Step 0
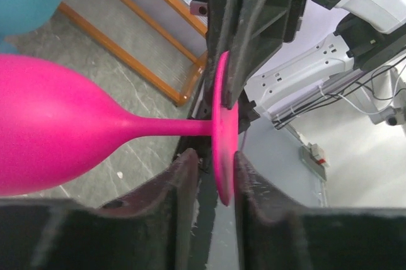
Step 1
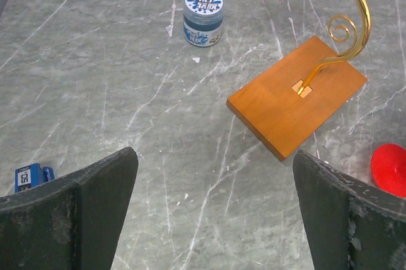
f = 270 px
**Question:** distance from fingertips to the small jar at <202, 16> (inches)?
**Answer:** 12.2 inches.

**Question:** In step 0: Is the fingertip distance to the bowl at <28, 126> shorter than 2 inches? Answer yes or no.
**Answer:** No.

